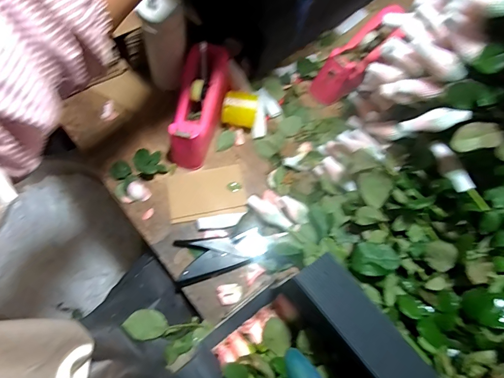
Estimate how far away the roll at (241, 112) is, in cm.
63.7
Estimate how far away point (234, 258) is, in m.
0.556
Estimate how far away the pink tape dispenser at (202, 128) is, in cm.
61.0
